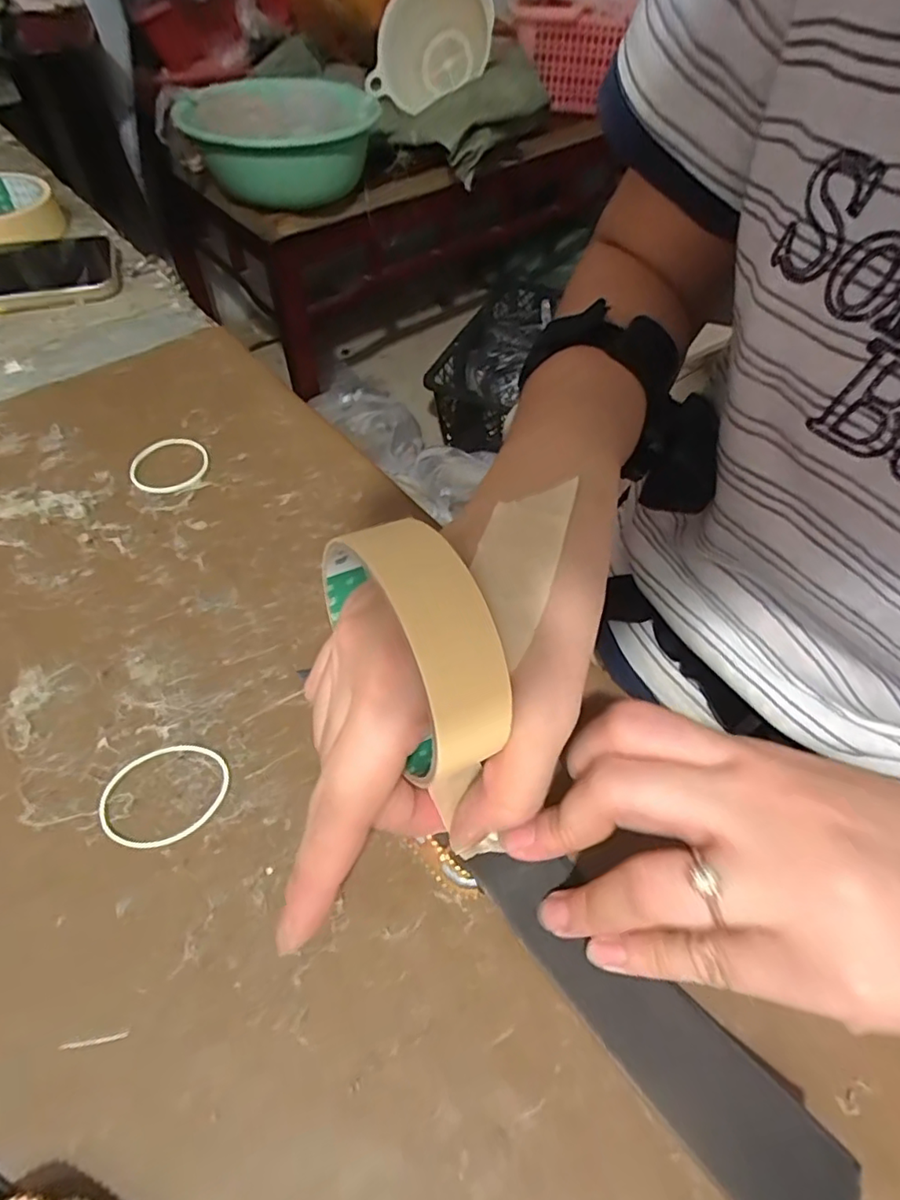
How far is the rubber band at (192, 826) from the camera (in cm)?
21.7
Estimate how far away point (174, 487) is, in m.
0.316
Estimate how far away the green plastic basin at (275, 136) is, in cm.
97.8
